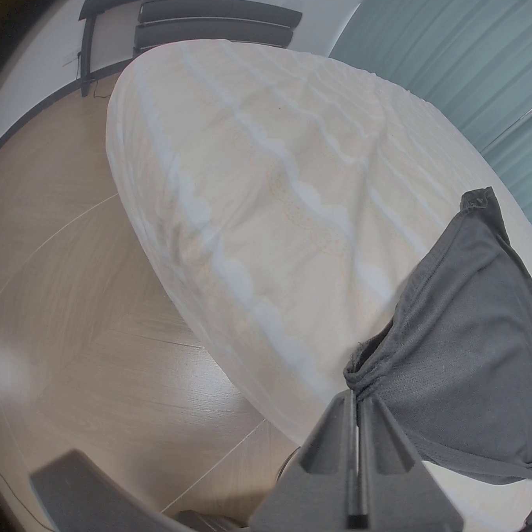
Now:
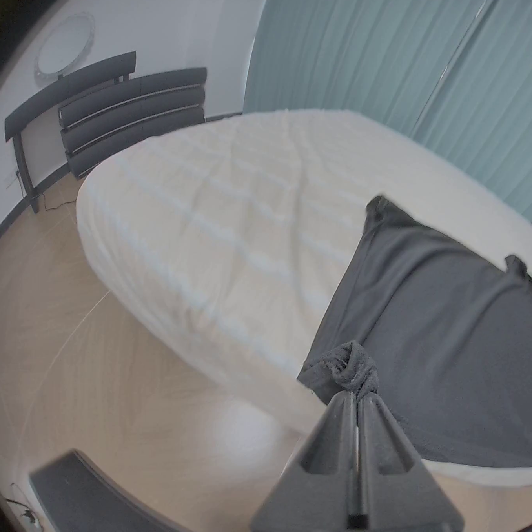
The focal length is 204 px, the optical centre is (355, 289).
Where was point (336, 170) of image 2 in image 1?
[416, 144]
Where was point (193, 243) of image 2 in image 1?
[224, 140]
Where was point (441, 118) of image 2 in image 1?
[517, 147]
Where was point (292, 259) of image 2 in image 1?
[353, 212]
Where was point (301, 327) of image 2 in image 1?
[340, 314]
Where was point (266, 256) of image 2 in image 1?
[318, 193]
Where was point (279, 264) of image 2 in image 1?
[334, 210]
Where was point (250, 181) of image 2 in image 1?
[323, 109]
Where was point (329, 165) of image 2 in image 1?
[410, 137]
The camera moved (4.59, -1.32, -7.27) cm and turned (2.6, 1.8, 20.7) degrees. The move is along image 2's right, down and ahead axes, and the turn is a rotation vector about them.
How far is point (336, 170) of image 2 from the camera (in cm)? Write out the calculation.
In image 1: (416, 144)
Lens distortion: too large to triangulate
Estimated depth ≈ 40.7 cm
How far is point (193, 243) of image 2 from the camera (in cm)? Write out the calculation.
In image 1: (224, 140)
Lens distortion: too large to triangulate
Estimated depth ≈ 19.3 cm
